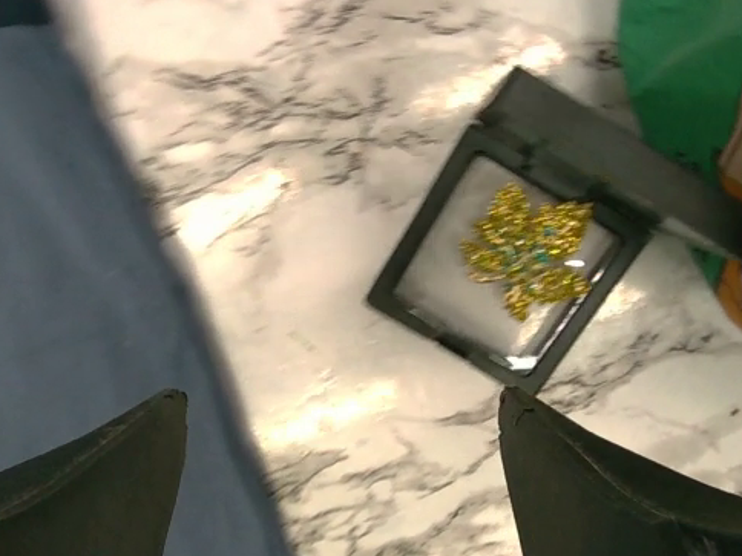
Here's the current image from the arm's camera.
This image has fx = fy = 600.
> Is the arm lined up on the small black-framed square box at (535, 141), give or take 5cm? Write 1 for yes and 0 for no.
0
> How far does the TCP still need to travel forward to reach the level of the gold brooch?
The gold brooch is 6.6cm ahead.
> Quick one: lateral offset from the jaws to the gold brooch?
Estimate: 5.8cm to the right.
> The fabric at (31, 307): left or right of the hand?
That's left.
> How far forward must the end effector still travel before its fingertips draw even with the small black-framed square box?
3.9cm forward.
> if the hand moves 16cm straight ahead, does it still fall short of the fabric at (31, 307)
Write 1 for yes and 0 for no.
0
